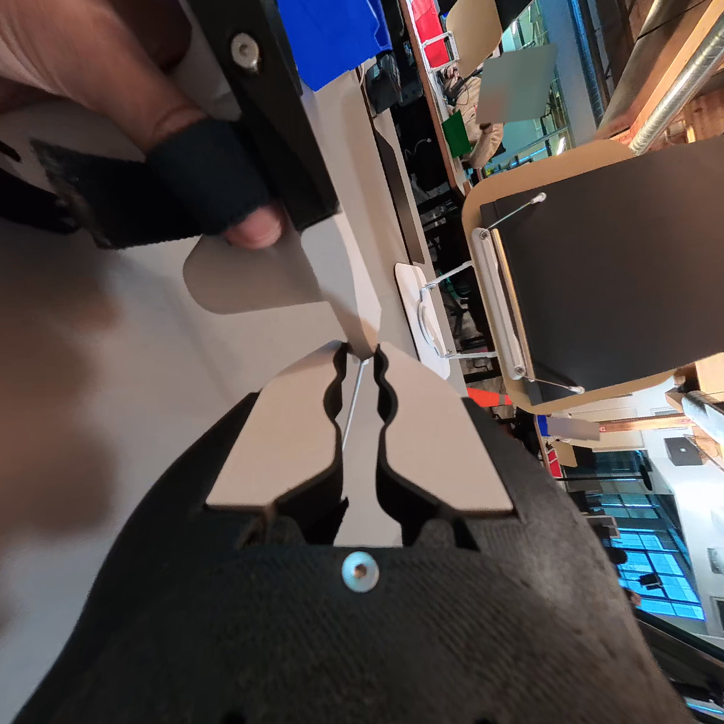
Seen from the camera, the point at (331, 102) lies at a depth of 0.43 meters.
The z-distance from the camera to the point at (19, 109) is 0.10 meters.
The point at (214, 262) has a depth from the camera of 0.10 meters.
Between the point at (384, 298) and the point at (59, 531), the greater distance from the camera belongs to the point at (384, 298).
The distance from the camera to the point at (548, 586) is 0.05 meters.
